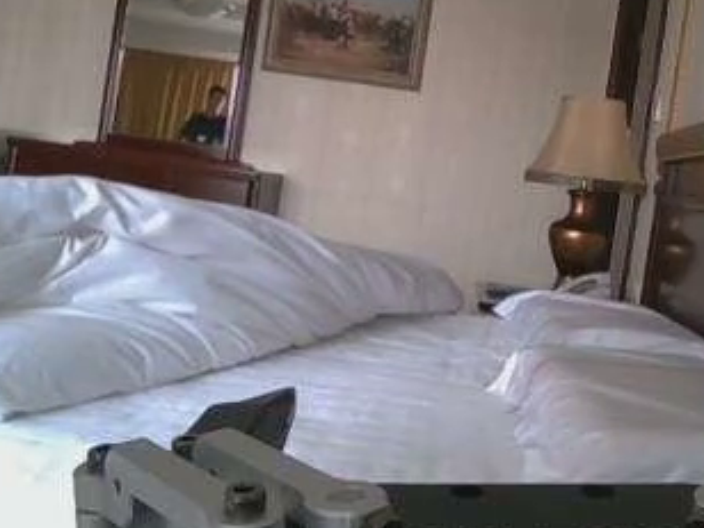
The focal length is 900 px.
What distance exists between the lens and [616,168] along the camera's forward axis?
2.93 m

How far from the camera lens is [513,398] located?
1.51 metres

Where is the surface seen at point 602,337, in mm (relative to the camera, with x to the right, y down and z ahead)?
(516, 152, 1813)

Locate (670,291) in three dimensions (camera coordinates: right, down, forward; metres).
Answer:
(0.872, 0.078, 2.377)

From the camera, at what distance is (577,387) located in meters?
1.24

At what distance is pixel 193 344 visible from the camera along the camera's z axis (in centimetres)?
143.7

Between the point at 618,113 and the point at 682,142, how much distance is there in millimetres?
656

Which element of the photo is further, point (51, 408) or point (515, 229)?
point (515, 229)

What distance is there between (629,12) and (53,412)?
3.60 metres

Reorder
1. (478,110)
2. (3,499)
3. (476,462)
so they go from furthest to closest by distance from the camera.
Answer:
(478,110)
(476,462)
(3,499)

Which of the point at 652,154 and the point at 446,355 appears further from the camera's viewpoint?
the point at 652,154

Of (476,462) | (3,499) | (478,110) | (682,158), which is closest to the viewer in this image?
(3,499)

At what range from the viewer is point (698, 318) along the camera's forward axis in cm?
208.8

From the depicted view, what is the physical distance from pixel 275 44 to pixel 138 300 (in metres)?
3.26

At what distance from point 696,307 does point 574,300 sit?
12.57 inches

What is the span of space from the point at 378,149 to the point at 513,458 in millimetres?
3316

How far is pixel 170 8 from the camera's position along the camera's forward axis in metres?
4.43

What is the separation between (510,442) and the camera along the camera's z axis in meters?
1.28

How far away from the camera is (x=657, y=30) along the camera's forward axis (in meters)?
3.15

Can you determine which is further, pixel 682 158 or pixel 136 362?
pixel 682 158

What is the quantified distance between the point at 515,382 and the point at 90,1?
3.70 metres

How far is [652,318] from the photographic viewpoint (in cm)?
206.9

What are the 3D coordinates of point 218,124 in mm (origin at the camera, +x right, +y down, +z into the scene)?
(-642, -685, 4464)
